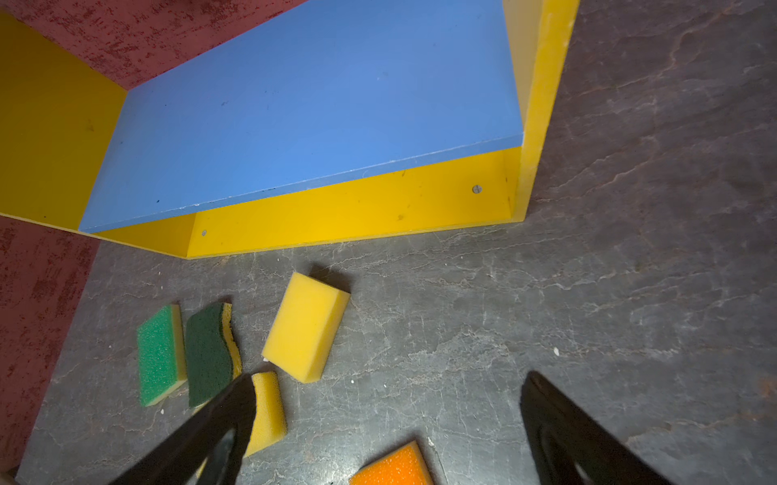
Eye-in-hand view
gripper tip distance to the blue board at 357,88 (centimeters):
20
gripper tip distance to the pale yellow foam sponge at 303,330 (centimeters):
23
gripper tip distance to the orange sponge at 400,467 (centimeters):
20
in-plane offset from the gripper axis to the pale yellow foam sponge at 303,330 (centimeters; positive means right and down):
-9, 14
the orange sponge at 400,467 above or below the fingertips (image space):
below
